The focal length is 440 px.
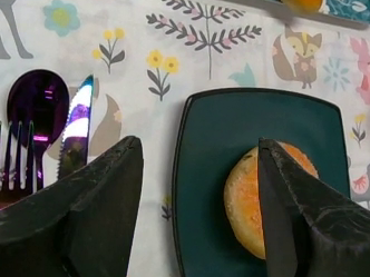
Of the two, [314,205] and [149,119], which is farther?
[149,119]

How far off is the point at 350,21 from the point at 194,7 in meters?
0.200

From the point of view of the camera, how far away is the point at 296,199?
0.091 metres

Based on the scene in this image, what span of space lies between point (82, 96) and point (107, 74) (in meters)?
0.026

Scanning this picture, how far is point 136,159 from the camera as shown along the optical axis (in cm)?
14.5

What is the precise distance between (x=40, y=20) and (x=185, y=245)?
0.192 meters

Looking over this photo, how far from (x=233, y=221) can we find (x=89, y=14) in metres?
0.188

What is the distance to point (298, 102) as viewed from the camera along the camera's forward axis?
388mm

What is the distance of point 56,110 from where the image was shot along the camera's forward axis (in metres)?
0.290

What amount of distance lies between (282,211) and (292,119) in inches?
12.00

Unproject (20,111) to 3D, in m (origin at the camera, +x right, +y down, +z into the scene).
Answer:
(-0.103, -0.017, 0.283)

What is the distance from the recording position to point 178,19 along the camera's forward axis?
1.183ft

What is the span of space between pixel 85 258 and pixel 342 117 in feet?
1.299

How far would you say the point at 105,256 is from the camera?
4.24 inches

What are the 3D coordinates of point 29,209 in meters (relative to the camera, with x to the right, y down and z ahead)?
(-0.030, 0.014, 0.090)

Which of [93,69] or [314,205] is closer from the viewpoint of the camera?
[314,205]

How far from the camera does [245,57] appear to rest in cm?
38.9

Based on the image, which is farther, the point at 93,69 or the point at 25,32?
the point at 93,69

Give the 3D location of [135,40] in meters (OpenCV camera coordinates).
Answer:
(-0.039, -0.077, 0.341)

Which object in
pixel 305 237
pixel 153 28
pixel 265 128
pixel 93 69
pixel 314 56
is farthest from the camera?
pixel 314 56

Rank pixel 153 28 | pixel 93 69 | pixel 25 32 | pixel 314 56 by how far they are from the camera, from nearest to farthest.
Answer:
pixel 25 32
pixel 93 69
pixel 153 28
pixel 314 56

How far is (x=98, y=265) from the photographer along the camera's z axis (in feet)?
0.336

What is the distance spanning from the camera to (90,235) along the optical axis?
3.77 inches
